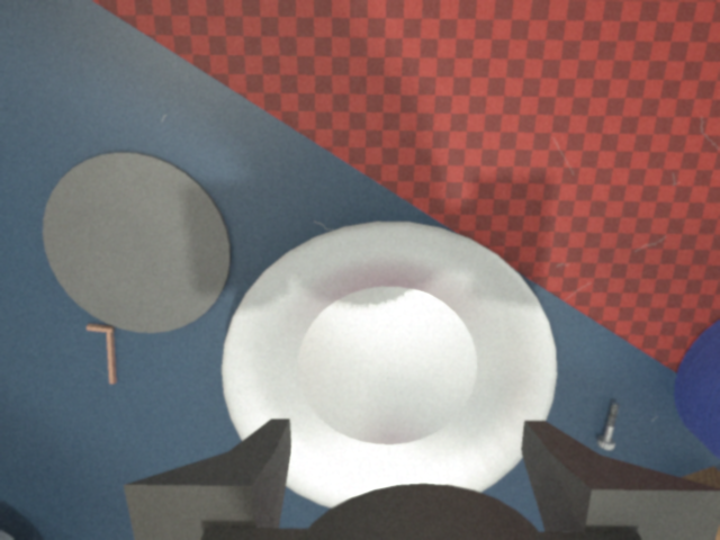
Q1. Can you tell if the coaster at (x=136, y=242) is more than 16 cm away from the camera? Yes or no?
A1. Yes.

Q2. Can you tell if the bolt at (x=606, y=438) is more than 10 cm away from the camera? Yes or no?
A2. Yes.

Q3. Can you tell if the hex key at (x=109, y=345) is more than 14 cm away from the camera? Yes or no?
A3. Yes.

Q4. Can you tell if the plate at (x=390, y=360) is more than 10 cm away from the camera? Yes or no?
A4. Yes.

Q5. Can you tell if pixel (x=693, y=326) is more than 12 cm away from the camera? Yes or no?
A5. Yes.

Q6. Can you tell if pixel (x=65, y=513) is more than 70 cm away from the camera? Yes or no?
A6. No.

